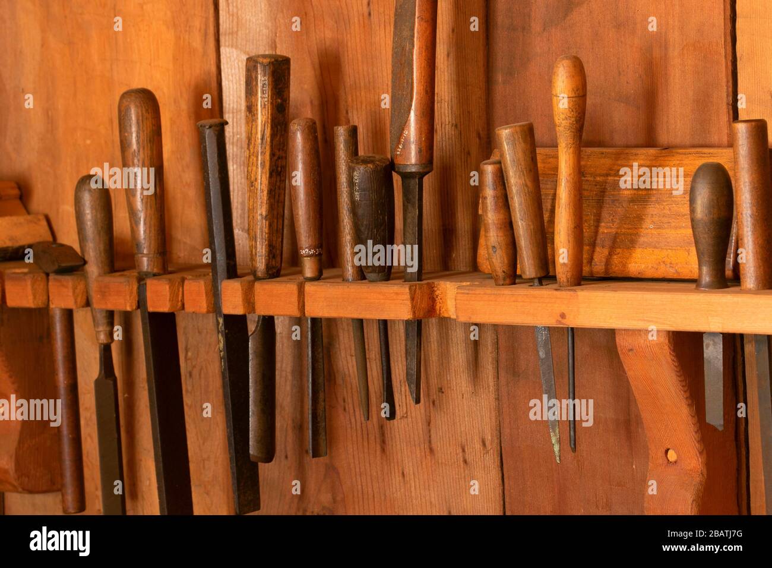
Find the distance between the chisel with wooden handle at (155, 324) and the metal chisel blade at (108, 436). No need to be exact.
10 cm
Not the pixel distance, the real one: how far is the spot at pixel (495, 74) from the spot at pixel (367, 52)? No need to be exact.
9 cm
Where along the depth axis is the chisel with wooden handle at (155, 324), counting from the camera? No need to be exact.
104 cm
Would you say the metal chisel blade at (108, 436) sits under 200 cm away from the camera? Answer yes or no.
yes
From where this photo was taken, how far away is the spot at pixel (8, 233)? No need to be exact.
111 cm
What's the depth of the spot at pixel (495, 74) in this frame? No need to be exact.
100 cm
